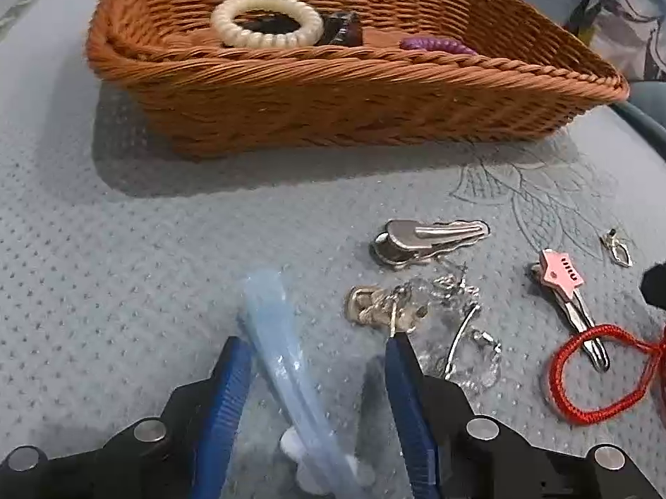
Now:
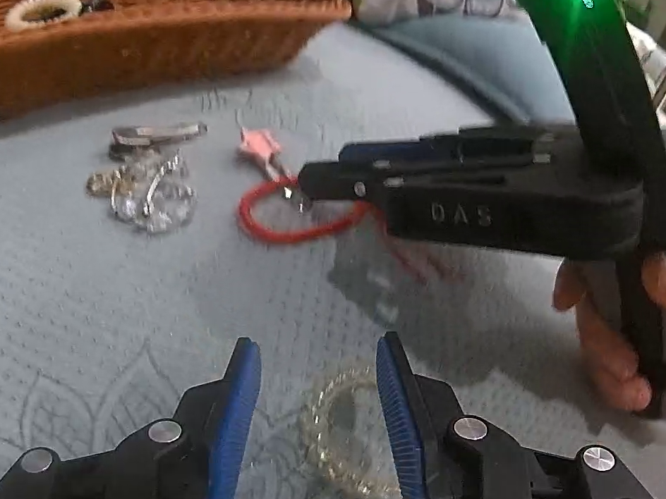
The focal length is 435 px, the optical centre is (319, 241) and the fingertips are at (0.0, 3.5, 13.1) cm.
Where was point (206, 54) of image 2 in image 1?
[476, 117]
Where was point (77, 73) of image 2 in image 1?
[321, 118]
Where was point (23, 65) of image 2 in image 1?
[253, 99]
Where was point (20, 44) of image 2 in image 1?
[261, 75]
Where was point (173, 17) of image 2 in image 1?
[459, 72]
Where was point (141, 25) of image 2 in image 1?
[422, 76]
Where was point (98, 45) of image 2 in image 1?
[361, 90]
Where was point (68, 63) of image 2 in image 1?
[314, 106]
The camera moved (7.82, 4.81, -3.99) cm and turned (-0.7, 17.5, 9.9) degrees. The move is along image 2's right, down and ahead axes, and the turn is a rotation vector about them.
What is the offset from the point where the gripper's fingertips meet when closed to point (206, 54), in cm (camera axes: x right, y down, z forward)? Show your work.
In image 1: (476, 117)
Lens distortion: too large to triangulate
Estimated depth: about 25.7 cm
Right of the camera: about -7.4 cm
Down from the camera: about -12.1 cm
From the fingertips = (right, down, depth) - fingertips = (-7.4, -12.1, 25.7) - (0.0, 3.5, 13.1) = (-7.4, -15.6, 12.6) cm
Between the fingers? no
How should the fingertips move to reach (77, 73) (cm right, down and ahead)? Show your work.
In image 1: (321, 118)
Lens distortion: too large to triangulate
Estimated depth: about 20.9 cm
Right of the camera: about -14.0 cm
Down from the camera: about -9.7 cm
From the fingertips = (right, down, depth) - fingertips = (-14.0, -9.7, 20.9) - (0.0, 3.5, 13.1) = (-14.0, -13.2, 7.8) cm
Between the fingers? no
